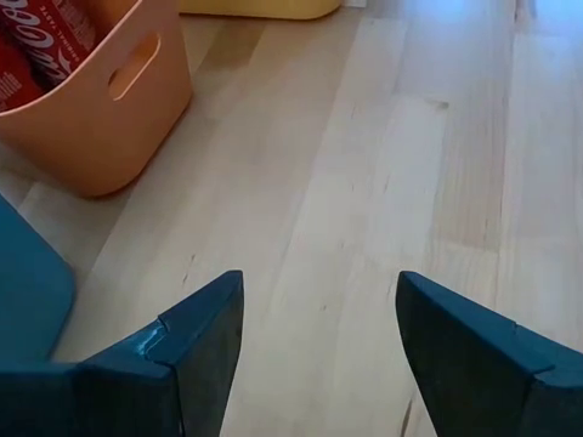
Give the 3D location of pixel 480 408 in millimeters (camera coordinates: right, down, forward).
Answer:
(32, 33, 68)

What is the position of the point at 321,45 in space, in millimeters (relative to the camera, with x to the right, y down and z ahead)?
(28, -169, 385)

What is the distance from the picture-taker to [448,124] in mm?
328

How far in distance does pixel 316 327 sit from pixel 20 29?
0.32 meters

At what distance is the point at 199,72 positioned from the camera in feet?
1.25

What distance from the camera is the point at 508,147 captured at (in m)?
0.31

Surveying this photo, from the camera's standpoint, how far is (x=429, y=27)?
0.38 metres

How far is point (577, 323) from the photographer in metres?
0.25

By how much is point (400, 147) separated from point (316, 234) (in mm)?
102

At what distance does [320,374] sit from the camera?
24.5cm

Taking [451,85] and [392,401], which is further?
[451,85]

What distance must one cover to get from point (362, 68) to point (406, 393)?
0.28m

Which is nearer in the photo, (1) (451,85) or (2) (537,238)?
(2) (537,238)

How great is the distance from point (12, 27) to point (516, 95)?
40.9 centimetres

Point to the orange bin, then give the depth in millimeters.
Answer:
(111,109), 254 millimeters

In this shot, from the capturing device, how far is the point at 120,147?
11.09 inches

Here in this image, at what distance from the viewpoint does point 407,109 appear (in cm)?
33.9

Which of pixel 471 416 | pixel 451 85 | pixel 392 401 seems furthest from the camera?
pixel 451 85
